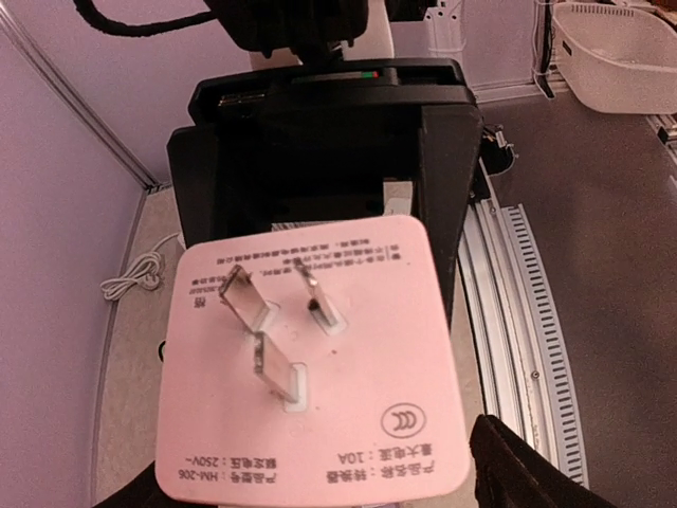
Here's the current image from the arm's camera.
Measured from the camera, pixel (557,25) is 0.58 metres away.
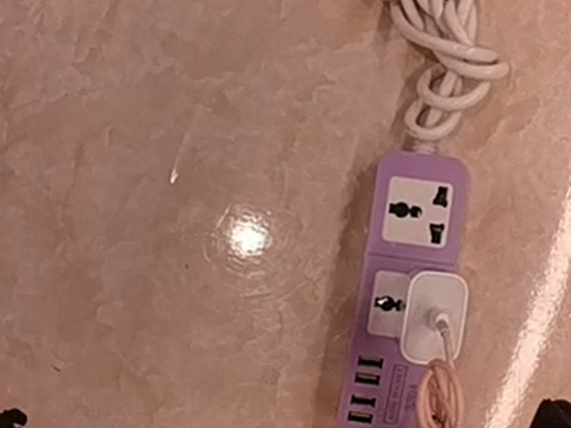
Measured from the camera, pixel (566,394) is 0.32 metres away.
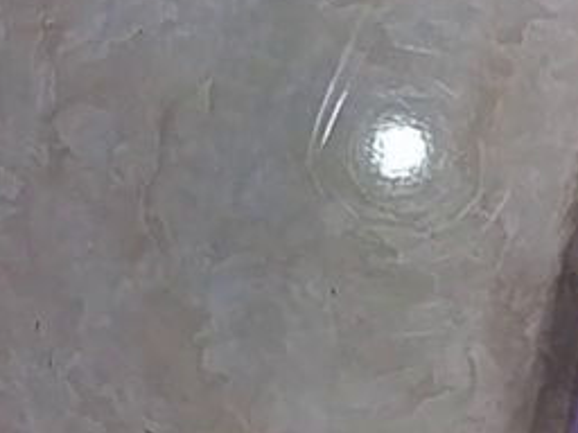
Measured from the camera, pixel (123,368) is 0.36 metres away.
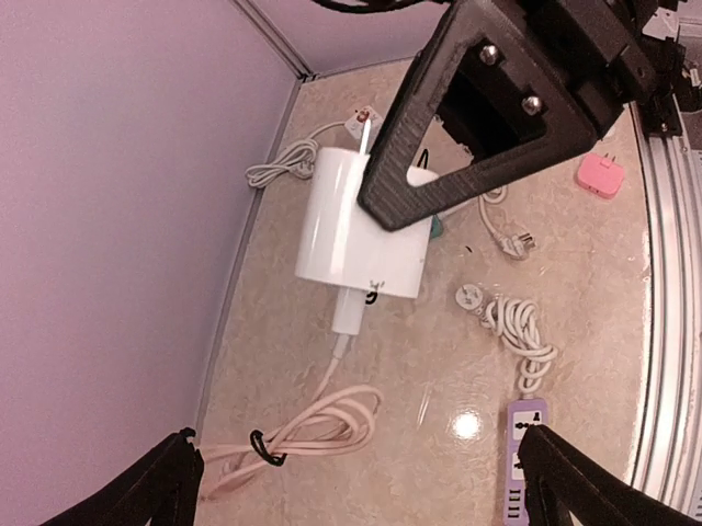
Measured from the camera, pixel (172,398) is 0.65 metres away.
